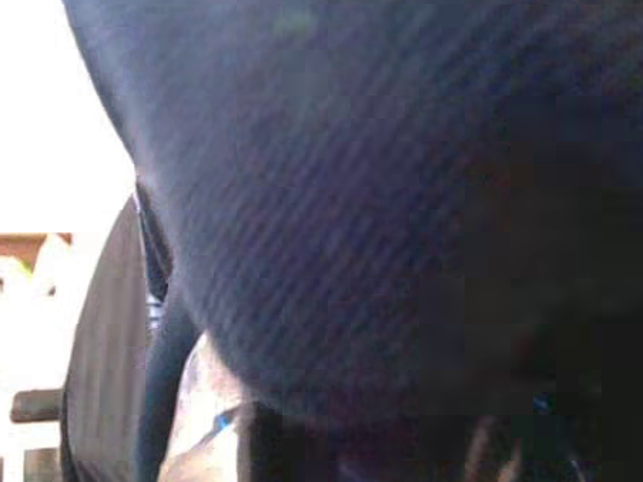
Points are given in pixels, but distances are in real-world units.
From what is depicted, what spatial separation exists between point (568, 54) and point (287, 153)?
0.038 metres

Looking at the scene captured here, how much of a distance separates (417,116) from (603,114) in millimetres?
25

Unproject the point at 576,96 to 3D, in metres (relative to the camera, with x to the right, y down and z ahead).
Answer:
(0.033, -0.019, 0.075)

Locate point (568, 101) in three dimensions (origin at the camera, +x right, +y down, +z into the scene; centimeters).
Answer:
(3.3, -1.8, 7.6)

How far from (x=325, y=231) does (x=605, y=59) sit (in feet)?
0.136

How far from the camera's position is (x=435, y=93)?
7.6 cm

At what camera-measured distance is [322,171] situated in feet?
0.233

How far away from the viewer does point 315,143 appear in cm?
7.2

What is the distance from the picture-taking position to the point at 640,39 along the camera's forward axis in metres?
0.072

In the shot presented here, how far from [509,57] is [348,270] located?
0.121 feet

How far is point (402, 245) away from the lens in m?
0.074

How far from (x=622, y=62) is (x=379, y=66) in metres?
0.030

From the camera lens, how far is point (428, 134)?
73mm

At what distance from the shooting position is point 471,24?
0.079 m

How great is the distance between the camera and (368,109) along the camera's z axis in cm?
7.3

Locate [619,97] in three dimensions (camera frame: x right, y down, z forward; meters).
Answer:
(0.038, -0.018, 0.073)

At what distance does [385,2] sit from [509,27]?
0.057 ft

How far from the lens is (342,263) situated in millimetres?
71
